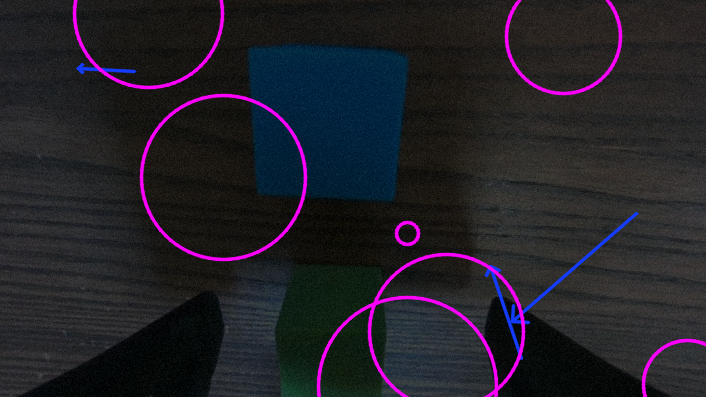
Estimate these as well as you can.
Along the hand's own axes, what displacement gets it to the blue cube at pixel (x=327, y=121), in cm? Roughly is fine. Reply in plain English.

0 centimetres left, 6 centimetres up and 1 centimetre back.

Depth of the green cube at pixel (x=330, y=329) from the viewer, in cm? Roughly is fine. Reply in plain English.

About 8 centimetres from the camera.

